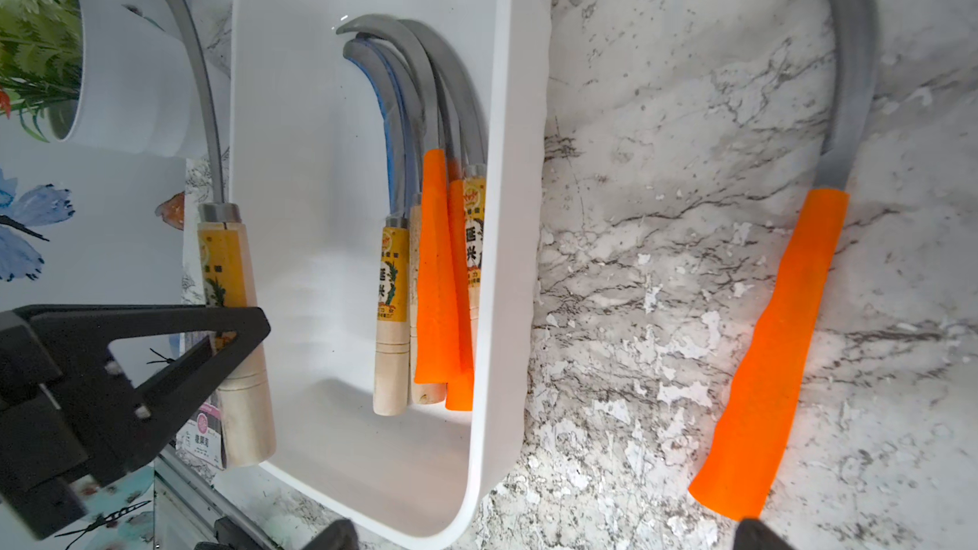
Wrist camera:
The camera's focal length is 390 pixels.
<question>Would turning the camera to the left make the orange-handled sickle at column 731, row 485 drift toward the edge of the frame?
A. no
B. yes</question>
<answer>B. yes</answer>
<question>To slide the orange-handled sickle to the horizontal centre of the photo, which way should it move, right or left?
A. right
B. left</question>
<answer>B. left</answer>
